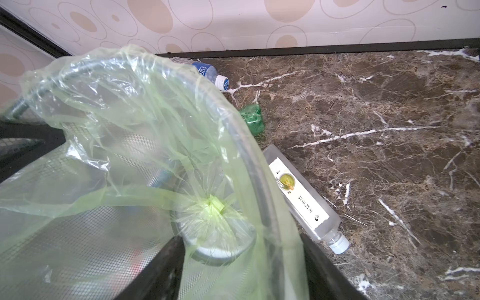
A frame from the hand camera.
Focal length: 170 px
(1) How far would my fingertips travel in a straight line to get to the crushed green bottle, in cm? Roughly is fine. Return JSON.
Solution: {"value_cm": 28}
